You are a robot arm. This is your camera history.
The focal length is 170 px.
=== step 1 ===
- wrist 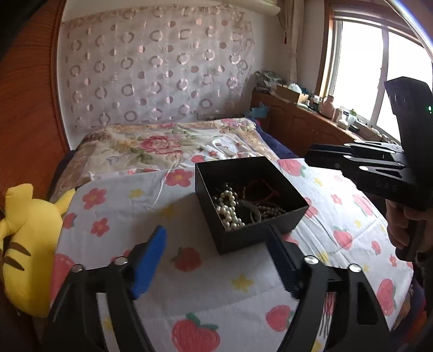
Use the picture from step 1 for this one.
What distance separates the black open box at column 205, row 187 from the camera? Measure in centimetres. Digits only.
20.8
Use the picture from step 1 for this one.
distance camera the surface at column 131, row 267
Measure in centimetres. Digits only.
6.8
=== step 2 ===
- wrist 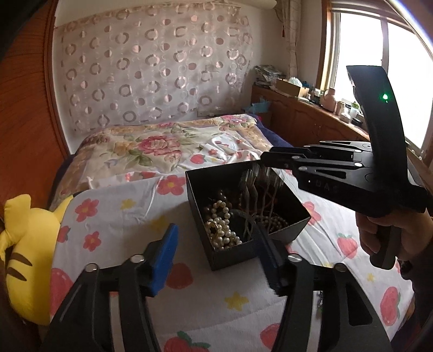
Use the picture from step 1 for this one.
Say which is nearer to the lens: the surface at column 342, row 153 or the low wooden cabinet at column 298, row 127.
surface at column 342, row 153
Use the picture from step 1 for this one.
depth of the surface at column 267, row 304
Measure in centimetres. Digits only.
14.8
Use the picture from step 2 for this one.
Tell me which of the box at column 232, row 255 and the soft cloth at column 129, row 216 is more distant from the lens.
soft cloth
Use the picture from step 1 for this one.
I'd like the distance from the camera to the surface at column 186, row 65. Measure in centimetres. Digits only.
150.3
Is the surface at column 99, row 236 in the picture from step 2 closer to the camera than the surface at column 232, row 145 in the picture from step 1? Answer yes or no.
yes
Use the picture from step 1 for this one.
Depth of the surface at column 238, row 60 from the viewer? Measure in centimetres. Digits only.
161.8
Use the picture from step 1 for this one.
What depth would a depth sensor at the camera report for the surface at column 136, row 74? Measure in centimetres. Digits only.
135.7
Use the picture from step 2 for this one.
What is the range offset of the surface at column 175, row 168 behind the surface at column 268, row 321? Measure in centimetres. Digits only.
63.7
